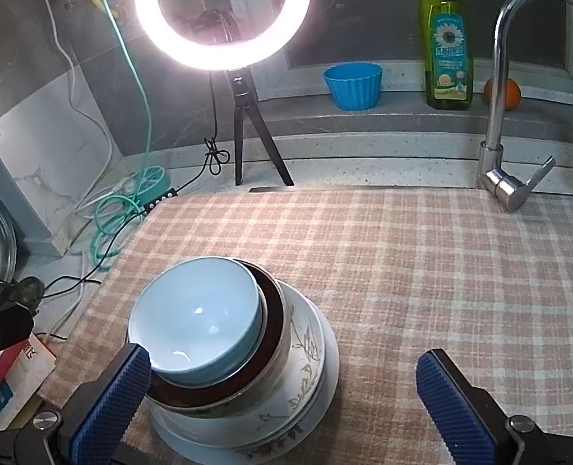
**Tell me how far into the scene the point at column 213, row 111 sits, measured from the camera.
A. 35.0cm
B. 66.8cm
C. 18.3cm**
B

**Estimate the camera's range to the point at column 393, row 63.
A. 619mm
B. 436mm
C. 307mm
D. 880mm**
A

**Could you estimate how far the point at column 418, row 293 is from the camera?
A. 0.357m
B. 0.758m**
A

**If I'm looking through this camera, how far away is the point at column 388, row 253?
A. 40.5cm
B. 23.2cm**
A

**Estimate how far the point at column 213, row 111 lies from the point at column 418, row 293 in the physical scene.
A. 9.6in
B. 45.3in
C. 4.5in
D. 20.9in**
D

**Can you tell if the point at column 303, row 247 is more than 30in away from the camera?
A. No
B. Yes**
A

